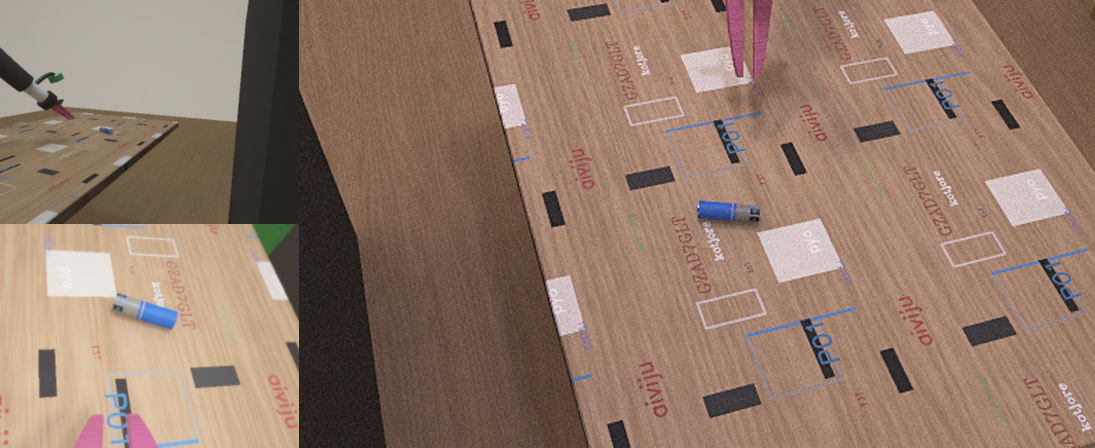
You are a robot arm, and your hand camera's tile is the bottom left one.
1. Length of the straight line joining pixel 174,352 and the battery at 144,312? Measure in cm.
Around 5.5cm.
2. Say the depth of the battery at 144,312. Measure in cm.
Maybe 26.6cm.
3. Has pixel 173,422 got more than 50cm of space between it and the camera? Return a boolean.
False
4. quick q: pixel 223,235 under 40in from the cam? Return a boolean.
True
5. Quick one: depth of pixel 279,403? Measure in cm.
Pixel 279,403 sits about 27.3cm away.
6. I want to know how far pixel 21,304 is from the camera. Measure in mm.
248mm, roughly.
